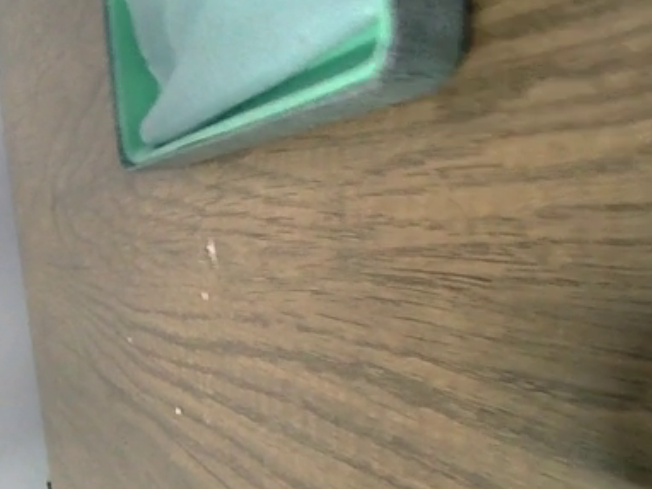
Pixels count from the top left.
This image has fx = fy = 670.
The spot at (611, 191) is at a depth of 90 mm.
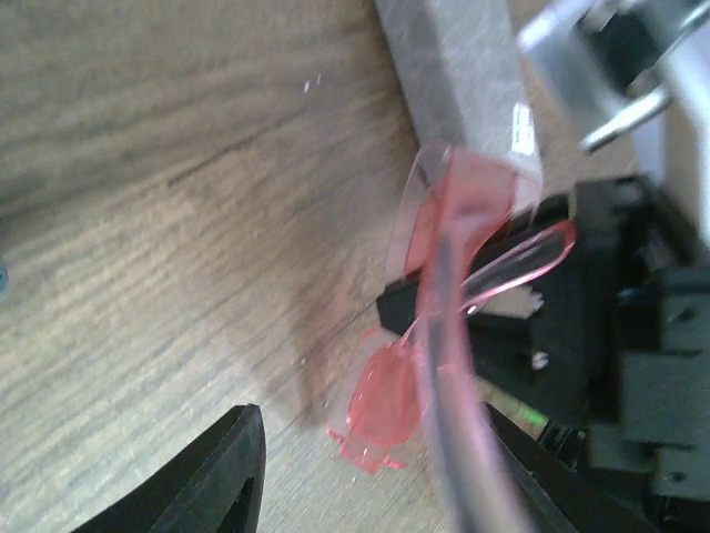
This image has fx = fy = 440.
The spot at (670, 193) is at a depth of 124 mm.
